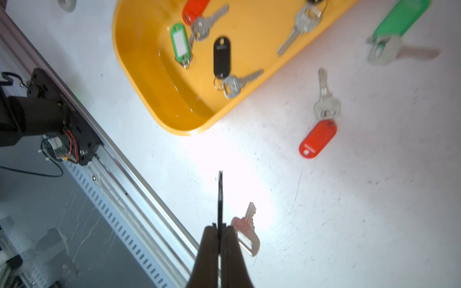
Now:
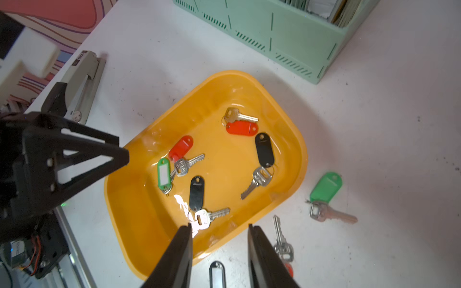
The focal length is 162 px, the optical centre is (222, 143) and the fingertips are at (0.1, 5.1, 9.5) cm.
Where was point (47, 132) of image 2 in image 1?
out of view
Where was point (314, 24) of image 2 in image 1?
out of view
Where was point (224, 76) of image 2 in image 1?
out of view
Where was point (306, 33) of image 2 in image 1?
out of view
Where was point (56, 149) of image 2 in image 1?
out of view
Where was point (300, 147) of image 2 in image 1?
out of view
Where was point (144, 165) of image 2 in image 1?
[155, 37]
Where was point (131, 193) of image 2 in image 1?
[147, 65]
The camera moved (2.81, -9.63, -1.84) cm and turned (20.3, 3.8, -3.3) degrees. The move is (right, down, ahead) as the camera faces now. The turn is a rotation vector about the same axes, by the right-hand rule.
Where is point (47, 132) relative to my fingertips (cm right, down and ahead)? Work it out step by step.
Match in image 1: out of view, so can't triangulate
Depth ≈ 13.2 cm
Right of the camera = (x - centre x) * depth / focal length = (47 - 222) * 13.2 / 162 = -14.3 cm
Down from the camera = (y - centre y) * depth / focal length = (132 - 143) * 13.2 / 162 = -0.9 cm
From the fingertips = (right, down, depth) - fingertips = (-14.3, -0.9, 13.2) - (0.1, 5.1, 9.5) = (-14.4, -6.0, 3.7) cm
Between the fingers? no
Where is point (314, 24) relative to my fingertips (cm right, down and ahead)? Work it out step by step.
Match in image 1: out of view, so can't triangulate
Depth ≈ 17.1 cm
Right of the camera ≈ 9.8 cm
Down from the camera ≈ -11.8 cm
From the fingertips = (right, down, depth) - fingertips = (9.8, -11.8, 17.1) - (0.1, 5.1, 9.5) = (9.7, -16.9, 7.6) cm
Between the fingers? no
